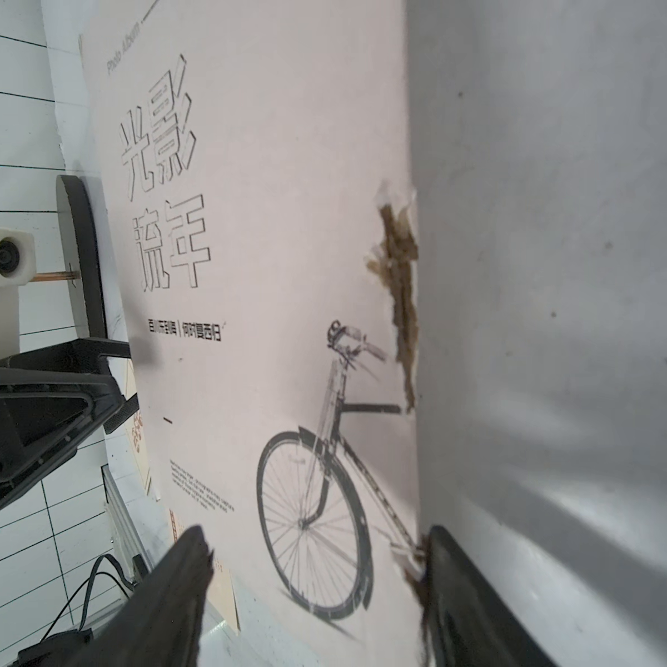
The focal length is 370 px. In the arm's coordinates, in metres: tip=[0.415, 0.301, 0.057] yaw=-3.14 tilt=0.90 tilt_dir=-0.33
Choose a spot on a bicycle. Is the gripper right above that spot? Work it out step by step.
Bicycle: pixel (317, 490)
Going straight down, the gripper lands at: (348, 525)
Error right in the image ≈ -0.013 m
Error up in the image ≈ 0.003 m
Image right, in the arm's axes = (cos(yaw), sin(yaw)) = (cos(-3.14), sin(-3.14)) = (-1.000, -0.002)
Image up, in the arm's axes = (-sin(yaw), cos(yaw)) = (0.002, -1.000)
Move = error right × image right + error up × image up = -0.013 × (-1.000, -0.002) + 0.003 × (0.002, -1.000) = (0.013, -0.003) m
Target = tip + move = (0.415, 0.301) + (0.013, -0.003) = (0.428, 0.298) m
Length of the move = √(0.013² + (-0.003)²) = 0.013 m
Lined up (within 0.02 m)? 0.013 < 0.02, so yes
